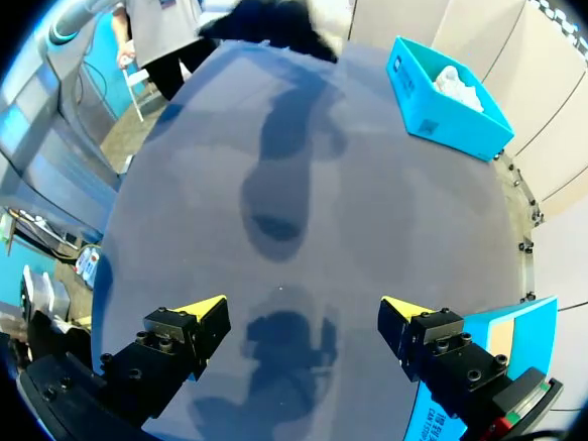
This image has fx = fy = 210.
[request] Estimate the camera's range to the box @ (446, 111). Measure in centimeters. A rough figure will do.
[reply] 32 centimeters
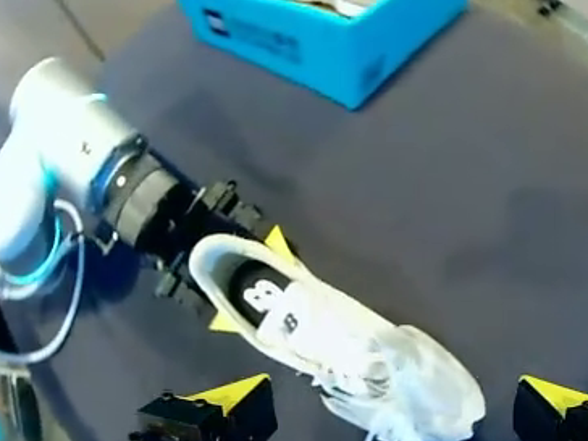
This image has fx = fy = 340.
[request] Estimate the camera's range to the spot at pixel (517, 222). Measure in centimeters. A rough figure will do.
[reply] 32 centimeters
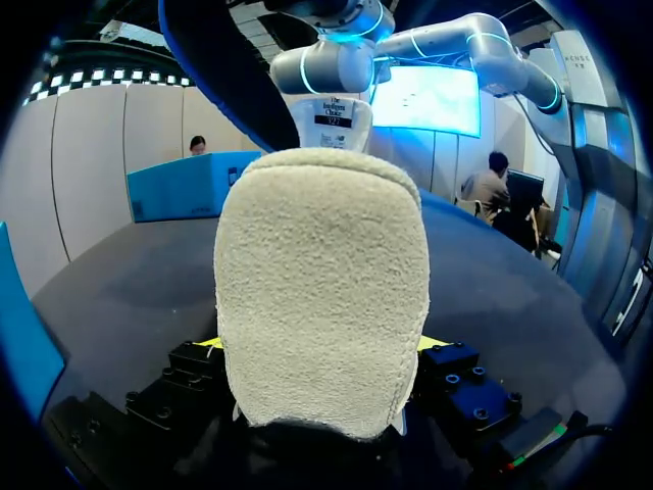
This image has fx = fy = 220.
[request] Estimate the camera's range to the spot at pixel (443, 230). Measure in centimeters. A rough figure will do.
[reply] 37 centimeters
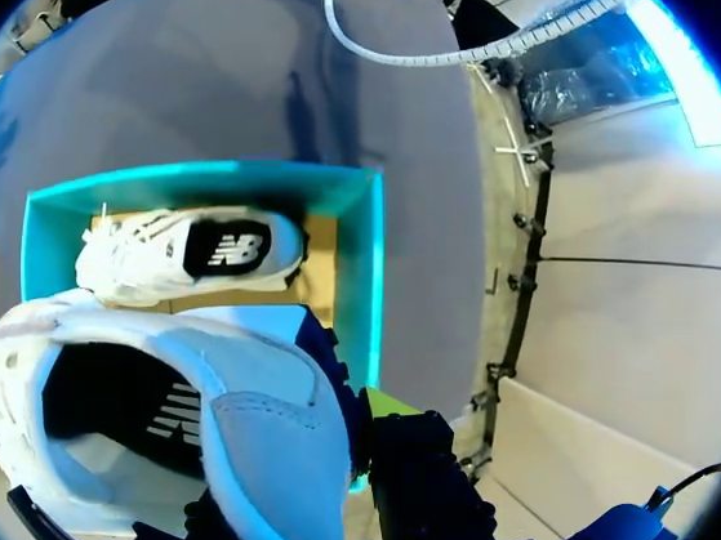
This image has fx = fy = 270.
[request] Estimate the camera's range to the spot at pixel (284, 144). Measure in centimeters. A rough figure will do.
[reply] 32 centimeters
